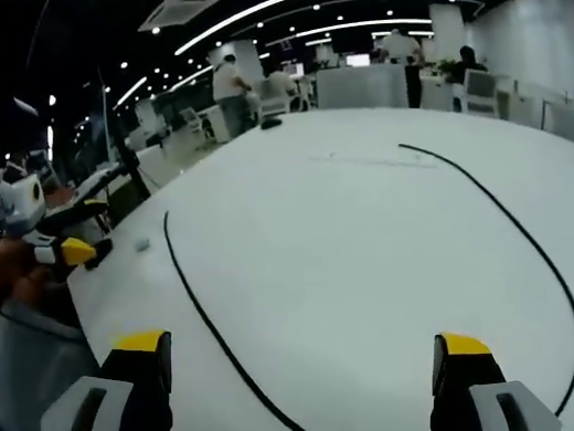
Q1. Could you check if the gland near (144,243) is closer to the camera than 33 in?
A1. Yes.

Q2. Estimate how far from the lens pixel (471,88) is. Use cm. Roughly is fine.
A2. 166 cm.

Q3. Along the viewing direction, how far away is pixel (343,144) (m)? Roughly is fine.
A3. 0.59 m.

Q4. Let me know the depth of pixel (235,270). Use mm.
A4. 300 mm.

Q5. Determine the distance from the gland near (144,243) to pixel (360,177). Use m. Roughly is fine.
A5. 0.45 m.

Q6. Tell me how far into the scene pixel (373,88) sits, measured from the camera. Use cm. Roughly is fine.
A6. 96 cm.

